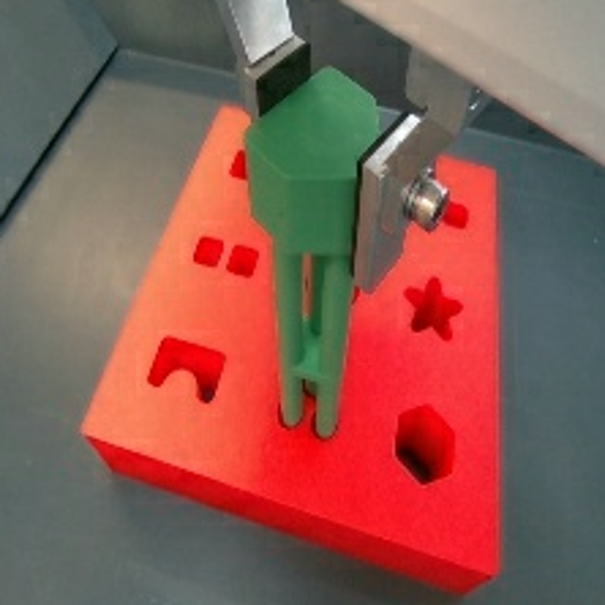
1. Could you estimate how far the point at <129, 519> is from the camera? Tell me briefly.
Relative to the camera, the point at <129, 519> sits at a depth of 25.9 cm.
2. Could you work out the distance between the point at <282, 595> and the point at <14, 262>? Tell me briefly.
The estimated distance from the point at <14, 262> to the point at <282, 595> is 28.4 cm.
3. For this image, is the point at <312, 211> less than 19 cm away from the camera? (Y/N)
Y.
